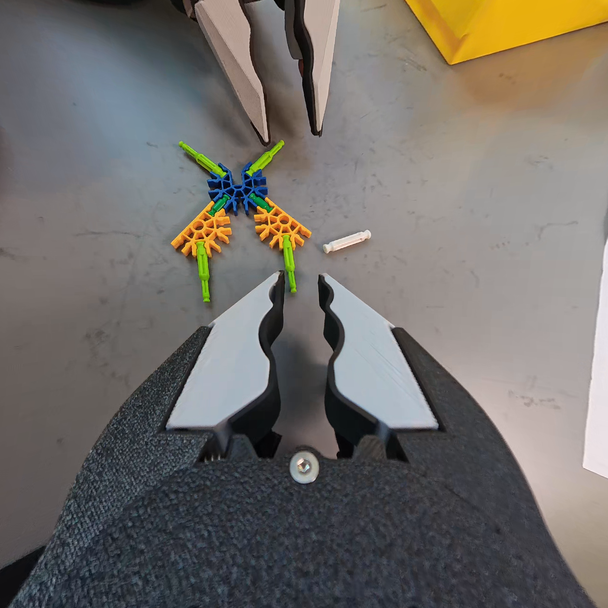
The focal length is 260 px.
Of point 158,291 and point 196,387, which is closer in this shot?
point 196,387

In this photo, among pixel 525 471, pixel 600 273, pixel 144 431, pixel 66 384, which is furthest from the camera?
pixel 600 273

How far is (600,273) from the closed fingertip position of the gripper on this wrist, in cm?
22.9

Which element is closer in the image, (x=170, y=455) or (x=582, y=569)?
(x=170, y=455)

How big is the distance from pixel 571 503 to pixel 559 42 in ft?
1.298

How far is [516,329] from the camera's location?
0.174 metres

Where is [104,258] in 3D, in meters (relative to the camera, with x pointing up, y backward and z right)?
(0.027, -0.149, -0.117)

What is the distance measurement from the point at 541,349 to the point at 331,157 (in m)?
0.197

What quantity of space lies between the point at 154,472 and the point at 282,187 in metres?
0.168

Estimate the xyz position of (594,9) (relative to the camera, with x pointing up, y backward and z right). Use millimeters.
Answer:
(268, -232, 264)

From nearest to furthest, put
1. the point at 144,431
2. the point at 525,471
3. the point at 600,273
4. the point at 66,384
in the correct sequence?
the point at 144,431 < the point at 66,384 < the point at 525,471 < the point at 600,273

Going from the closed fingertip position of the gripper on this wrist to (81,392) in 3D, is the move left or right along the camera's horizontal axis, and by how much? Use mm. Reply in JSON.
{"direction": "left", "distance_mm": 116}

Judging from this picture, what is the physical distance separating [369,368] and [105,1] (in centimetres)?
31.4

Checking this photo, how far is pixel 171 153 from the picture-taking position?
0.169m

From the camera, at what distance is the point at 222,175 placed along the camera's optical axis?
6.48 inches

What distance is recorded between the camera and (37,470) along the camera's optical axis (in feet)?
0.404

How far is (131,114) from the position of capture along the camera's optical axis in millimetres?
171

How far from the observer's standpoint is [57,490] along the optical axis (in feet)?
0.402

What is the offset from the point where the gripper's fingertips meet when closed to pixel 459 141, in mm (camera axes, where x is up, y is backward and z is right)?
(116, -52, 125)

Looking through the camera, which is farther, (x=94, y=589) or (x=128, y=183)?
(x=128, y=183)

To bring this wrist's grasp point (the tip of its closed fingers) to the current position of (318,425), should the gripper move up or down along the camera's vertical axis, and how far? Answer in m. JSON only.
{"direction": "down", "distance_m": 0.083}

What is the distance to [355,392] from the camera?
7.2 centimetres

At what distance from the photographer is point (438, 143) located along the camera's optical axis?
0.201 meters

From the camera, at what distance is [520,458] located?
15.5cm

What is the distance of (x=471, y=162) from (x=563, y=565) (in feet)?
0.783

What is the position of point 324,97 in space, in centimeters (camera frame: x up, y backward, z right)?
(12.8, -15.8, 1.3)

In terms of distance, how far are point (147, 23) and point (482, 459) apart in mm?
318
